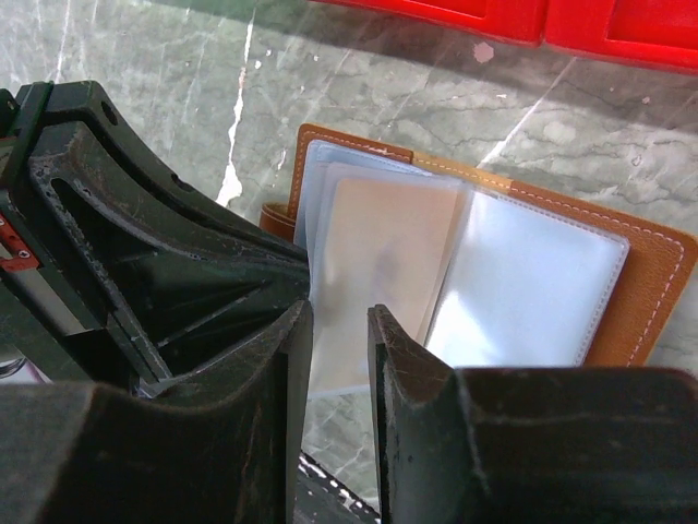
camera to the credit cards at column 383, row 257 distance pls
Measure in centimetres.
15.6 cm
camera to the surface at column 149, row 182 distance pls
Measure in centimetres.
13.8 cm
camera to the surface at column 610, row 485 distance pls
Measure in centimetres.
2.9 cm
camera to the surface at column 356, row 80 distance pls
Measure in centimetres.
18.3 cm
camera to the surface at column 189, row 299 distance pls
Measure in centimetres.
15.9 cm
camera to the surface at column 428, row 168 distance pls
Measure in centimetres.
16.9 cm
